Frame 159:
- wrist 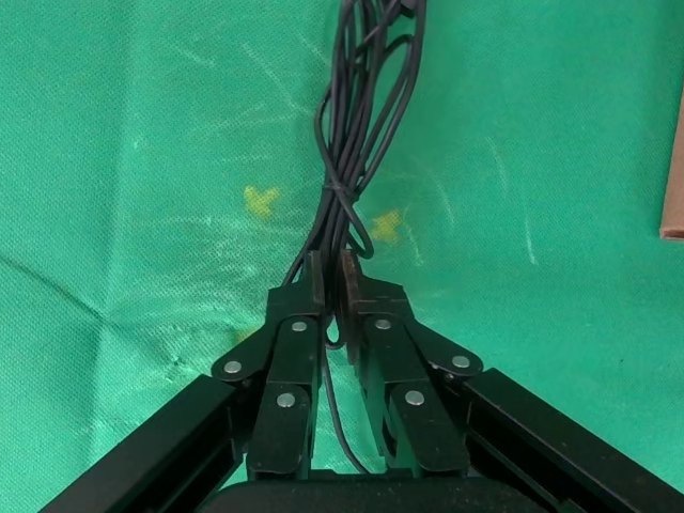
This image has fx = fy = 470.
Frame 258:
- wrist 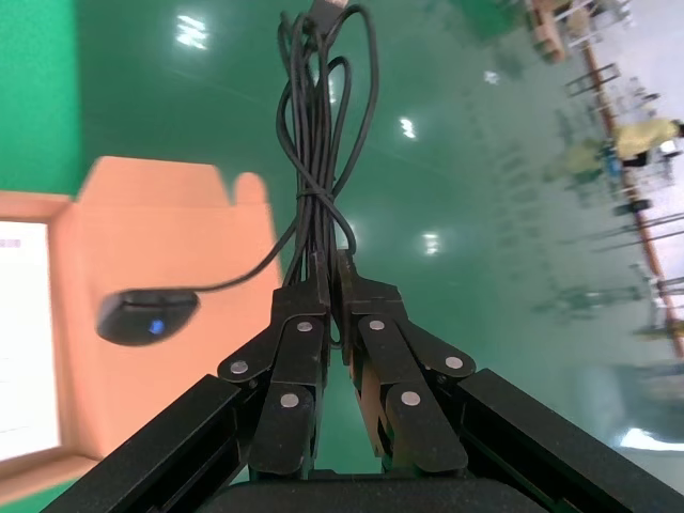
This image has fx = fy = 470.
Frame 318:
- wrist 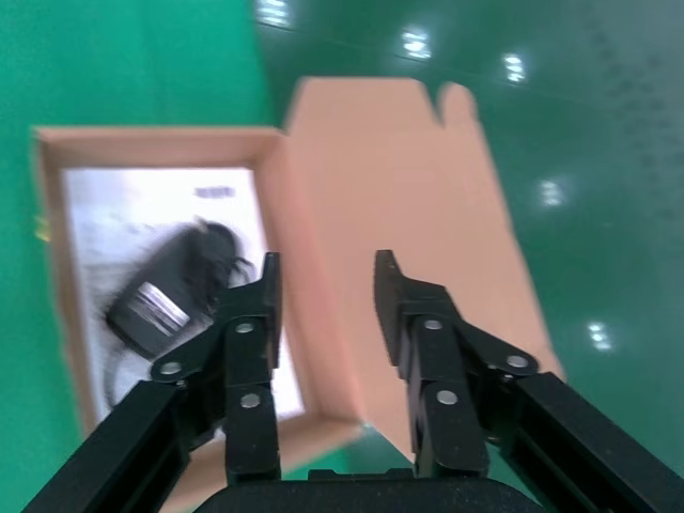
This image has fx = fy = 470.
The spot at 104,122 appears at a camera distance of 343 millimetres.
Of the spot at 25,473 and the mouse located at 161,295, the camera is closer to the spot at 25,473.
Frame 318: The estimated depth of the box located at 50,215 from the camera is 288 millimetres.
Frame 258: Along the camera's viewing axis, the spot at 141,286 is 455 millimetres out.
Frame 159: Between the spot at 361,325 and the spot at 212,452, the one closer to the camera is the spot at 212,452.
